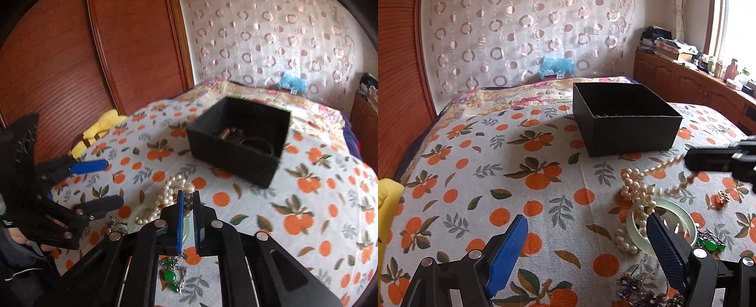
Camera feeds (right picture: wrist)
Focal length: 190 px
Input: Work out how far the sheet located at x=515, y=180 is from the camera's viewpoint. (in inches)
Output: Roughly 8.0 in from the viewpoint.
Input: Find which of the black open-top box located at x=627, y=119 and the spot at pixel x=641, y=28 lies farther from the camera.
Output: The spot at pixel x=641, y=28, I'd say.
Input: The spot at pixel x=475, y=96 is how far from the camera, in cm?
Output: About 116.7 cm.
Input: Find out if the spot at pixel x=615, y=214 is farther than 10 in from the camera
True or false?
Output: False
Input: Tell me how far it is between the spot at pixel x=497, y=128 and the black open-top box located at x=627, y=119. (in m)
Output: Roughly 0.208 m.
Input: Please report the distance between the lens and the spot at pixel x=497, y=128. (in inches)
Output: Roughly 11.7 in.
